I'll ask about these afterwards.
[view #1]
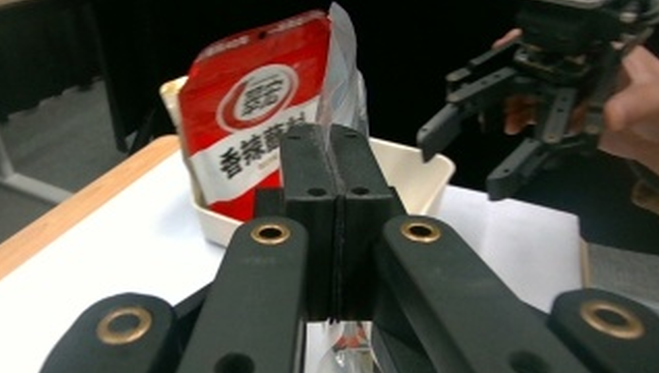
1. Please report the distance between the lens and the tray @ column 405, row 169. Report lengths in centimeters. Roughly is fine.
46 cm
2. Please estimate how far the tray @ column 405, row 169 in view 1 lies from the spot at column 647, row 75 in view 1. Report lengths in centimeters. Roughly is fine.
21 cm
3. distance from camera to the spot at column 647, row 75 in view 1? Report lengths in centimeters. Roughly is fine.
31 cm
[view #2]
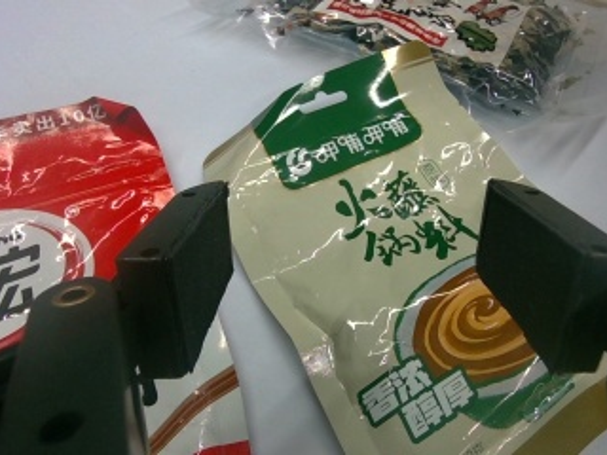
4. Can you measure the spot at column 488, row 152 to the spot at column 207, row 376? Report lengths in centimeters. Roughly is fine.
15 cm
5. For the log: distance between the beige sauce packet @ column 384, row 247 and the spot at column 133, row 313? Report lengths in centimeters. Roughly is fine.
11 cm
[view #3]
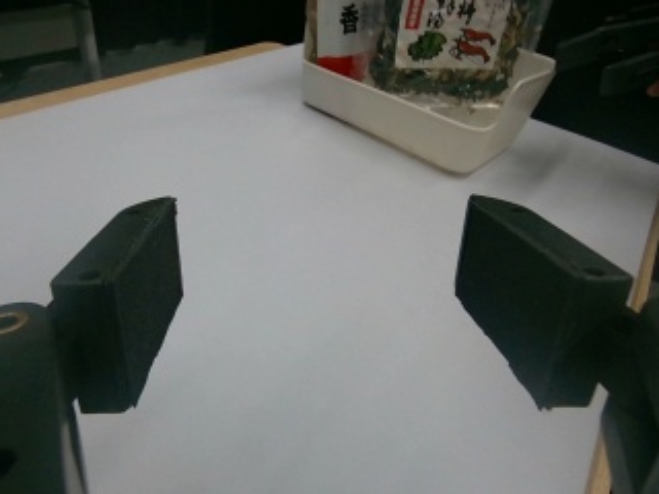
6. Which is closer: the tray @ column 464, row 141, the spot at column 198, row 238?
the spot at column 198, row 238
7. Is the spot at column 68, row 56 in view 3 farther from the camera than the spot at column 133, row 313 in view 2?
yes
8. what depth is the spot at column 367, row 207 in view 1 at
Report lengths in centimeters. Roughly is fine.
9 cm
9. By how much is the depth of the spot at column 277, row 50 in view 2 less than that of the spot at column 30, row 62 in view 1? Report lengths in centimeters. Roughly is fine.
191 cm
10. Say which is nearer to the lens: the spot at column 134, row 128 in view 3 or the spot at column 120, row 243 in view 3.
the spot at column 120, row 243 in view 3
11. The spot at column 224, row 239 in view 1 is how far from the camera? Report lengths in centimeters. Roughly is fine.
44 cm
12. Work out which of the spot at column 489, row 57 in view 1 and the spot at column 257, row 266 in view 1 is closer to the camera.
the spot at column 257, row 266 in view 1
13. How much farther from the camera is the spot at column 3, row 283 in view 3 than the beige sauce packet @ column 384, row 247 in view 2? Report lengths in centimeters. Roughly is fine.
8 cm
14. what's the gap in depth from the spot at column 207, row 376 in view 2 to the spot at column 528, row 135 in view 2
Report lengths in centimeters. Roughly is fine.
8 cm
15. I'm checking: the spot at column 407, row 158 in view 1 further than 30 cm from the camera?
yes
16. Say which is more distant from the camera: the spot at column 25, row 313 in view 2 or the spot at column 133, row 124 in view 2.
the spot at column 133, row 124 in view 2
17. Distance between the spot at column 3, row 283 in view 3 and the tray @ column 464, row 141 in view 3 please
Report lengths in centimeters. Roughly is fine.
37 cm
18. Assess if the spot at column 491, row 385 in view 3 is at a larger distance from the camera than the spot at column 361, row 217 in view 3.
no
